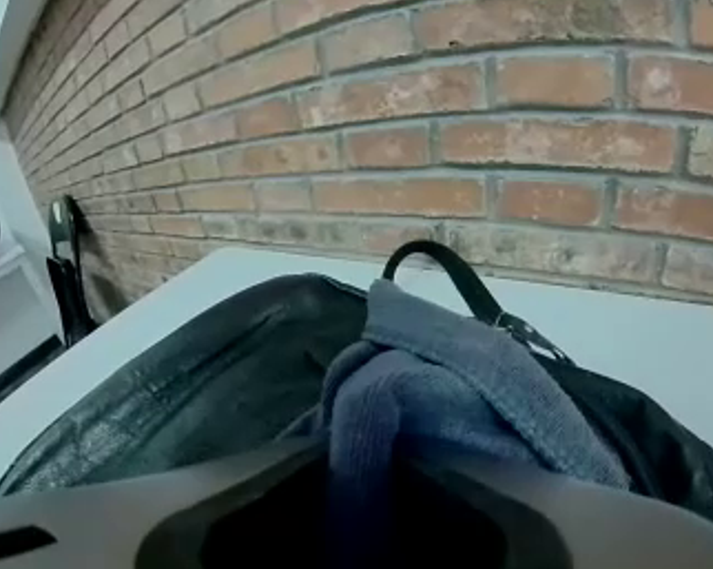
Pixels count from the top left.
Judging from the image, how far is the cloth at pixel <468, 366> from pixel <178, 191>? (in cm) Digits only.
69.4

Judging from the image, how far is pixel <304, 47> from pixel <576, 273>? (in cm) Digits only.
41.1

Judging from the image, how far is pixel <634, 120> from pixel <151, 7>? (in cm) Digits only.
70.6

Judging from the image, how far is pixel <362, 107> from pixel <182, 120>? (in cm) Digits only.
36.2

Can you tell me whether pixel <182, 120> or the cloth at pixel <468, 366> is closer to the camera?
cloth at pixel <468, 366>

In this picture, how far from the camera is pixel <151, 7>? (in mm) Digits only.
411

